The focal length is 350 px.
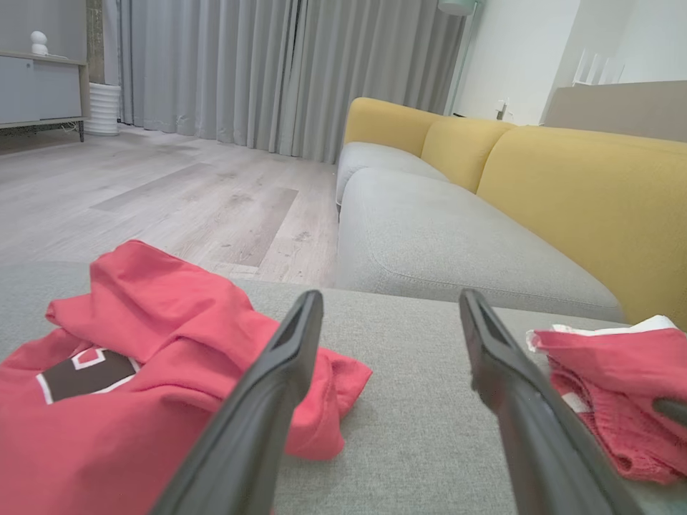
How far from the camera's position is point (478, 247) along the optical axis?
69.6 cm

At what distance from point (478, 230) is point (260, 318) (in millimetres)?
663

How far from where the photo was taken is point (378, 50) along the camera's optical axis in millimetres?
3237

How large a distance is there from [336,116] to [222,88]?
40.93 inches

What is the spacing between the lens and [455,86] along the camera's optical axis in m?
3.152

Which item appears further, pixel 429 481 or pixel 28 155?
pixel 28 155

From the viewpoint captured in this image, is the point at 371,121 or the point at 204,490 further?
the point at 371,121

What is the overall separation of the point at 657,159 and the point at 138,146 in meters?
2.987

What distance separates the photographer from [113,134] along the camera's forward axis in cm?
285.5

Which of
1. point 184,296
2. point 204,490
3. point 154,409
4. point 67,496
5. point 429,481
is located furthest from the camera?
point 184,296

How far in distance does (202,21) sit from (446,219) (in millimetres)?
3332

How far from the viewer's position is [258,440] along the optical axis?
2.46 inches

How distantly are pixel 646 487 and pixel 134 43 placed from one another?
408.9 centimetres

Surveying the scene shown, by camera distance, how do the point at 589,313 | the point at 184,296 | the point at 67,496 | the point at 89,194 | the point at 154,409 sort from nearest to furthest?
1. the point at 67,496
2. the point at 154,409
3. the point at 184,296
4. the point at 589,313
5. the point at 89,194

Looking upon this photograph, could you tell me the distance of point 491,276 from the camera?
616 mm

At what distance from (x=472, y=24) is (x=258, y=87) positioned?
197.3cm

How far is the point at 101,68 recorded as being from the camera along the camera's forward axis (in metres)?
2.721

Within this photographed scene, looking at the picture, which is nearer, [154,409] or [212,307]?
[154,409]

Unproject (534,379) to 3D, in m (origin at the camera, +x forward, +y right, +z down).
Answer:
(0.066, 0.039, 0.025)

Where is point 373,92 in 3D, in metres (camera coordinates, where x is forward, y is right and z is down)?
(3.361, 0.286, -1.562)

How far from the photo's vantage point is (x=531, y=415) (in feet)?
0.198

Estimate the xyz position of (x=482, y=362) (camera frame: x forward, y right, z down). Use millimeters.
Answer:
(77, 32, 24)

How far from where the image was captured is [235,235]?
1471 mm
